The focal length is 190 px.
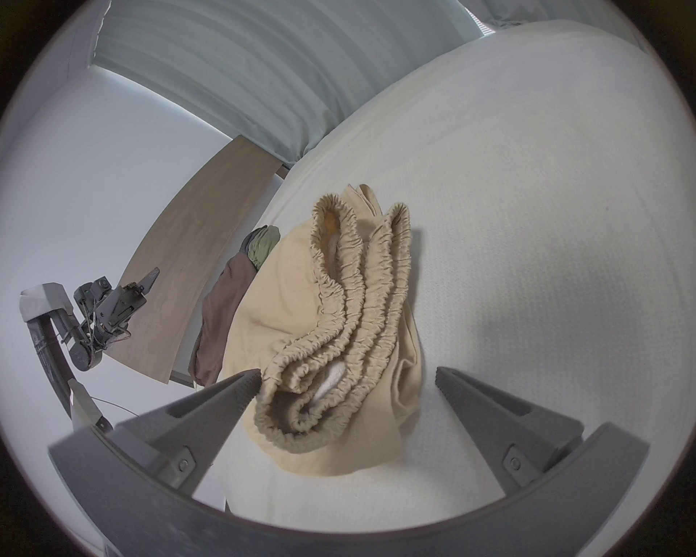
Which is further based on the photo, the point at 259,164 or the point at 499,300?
the point at 259,164

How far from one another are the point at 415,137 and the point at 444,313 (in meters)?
0.227

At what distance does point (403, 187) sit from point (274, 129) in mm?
1321

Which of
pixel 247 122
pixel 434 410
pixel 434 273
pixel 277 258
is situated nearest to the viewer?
pixel 434 410

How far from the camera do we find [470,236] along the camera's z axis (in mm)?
99

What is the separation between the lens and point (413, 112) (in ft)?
0.821

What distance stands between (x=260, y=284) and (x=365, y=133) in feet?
1.336

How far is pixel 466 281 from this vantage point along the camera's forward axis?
0.299 feet

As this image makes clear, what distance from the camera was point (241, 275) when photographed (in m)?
0.444

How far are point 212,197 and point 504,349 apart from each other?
4.077 ft

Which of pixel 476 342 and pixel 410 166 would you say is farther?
pixel 410 166

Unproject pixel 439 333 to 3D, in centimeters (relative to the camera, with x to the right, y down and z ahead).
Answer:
(4.9, 2.8, 9.1)

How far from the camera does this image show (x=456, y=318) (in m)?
0.088

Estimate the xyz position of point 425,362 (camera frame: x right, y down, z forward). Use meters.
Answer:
(0.041, 0.044, 0.089)

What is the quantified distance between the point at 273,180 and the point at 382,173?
3.926 ft

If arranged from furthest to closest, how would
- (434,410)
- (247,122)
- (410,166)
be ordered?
(247,122) → (410,166) → (434,410)

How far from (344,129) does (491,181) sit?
79.8cm

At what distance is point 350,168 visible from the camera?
312 millimetres

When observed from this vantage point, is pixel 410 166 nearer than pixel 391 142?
Yes

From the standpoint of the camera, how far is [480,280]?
8.6cm

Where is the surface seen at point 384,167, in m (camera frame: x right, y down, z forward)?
(0.048, -0.144, 0.218)

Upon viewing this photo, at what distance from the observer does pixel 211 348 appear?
0.369 m

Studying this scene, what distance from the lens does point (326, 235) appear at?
127mm
